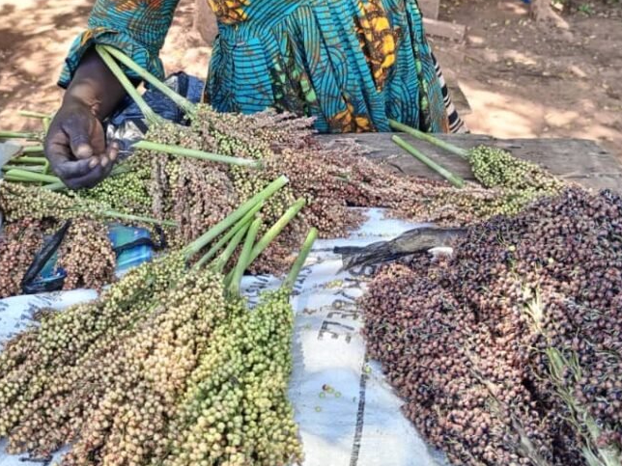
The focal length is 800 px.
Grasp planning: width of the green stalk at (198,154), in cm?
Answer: 1.0cm
